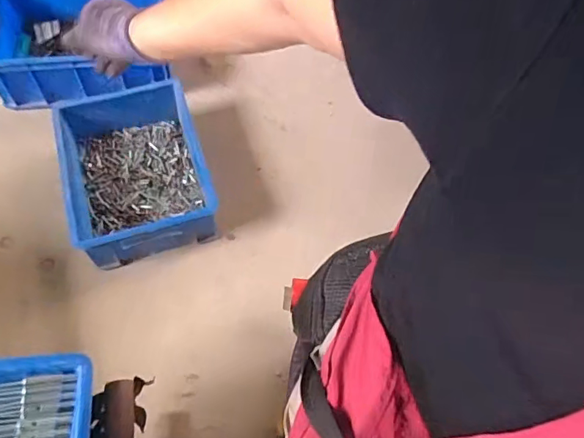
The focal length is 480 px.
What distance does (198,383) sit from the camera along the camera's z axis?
871 mm

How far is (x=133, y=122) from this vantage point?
3.517 ft

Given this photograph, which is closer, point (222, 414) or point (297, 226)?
point (222, 414)

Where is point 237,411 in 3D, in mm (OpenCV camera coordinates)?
(-99, 342, 860)

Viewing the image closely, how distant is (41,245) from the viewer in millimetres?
966

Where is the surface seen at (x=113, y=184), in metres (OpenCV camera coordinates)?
(-0.381, -0.074, 1.002)

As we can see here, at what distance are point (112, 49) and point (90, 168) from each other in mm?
582

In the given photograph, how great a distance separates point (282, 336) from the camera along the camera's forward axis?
3.060 feet

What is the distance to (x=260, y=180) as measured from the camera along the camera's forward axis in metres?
1.08

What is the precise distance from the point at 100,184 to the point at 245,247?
0.33 m

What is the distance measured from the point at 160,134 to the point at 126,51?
612 millimetres

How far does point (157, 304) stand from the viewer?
0.94 metres

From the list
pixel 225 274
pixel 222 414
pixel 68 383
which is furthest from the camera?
pixel 225 274

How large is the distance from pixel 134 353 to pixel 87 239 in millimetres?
225

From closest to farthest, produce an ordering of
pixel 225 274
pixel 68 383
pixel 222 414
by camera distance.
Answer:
pixel 68 383, pixel 222 414, pixel 225 274

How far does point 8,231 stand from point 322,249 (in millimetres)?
657

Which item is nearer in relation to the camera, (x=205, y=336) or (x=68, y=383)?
(x=68, y=383)

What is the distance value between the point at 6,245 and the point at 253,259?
0.51 metres

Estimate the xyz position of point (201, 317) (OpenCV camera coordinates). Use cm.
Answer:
(-18.0, 19.3, 94.1)

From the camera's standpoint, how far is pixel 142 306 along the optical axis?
93.0 cm

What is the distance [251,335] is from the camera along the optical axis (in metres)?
0.93

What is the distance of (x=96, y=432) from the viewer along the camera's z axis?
548 millimetres
